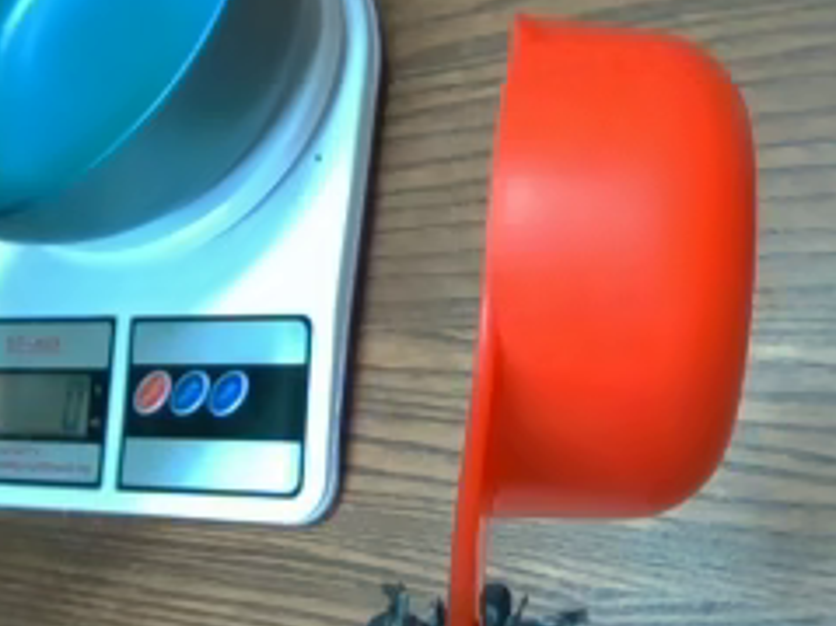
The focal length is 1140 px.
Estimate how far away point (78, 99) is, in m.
0.389
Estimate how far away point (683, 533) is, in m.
0.313
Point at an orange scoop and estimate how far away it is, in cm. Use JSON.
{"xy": [620, 232], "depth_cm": 10.1}
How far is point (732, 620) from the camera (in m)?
0.302
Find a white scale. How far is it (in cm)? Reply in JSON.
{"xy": [145, 365], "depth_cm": 36.6}
